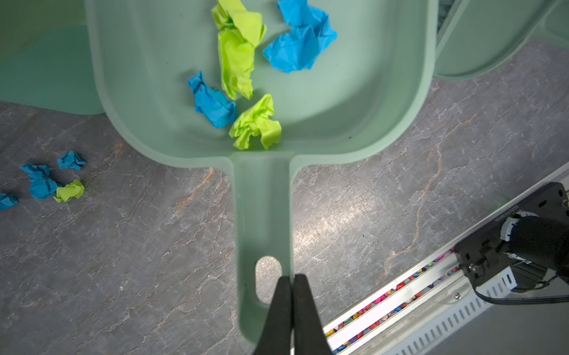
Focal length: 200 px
What's the as-the-crow-flies distance from the spot at pixel <346, 280> to the single pale mint-green plastic dustpan at <338, 101>, in meters? Answer: 0.268
What's the as-the-crow-flies distance from the spot at pixel <177, 24> to the spot at pixel <310, 181>, in meters? Answer: 0.212
What's the as-the-crow-flies distance from the spot at pixel <222, 178> to the spot at pixel <368, 94>, in meters? Answer: 0.210
What's the as-the-crow-flies distance from the spot at pixel <468, 51> to the spot at pixel <53, 20>, in meters? Answer: 0.297
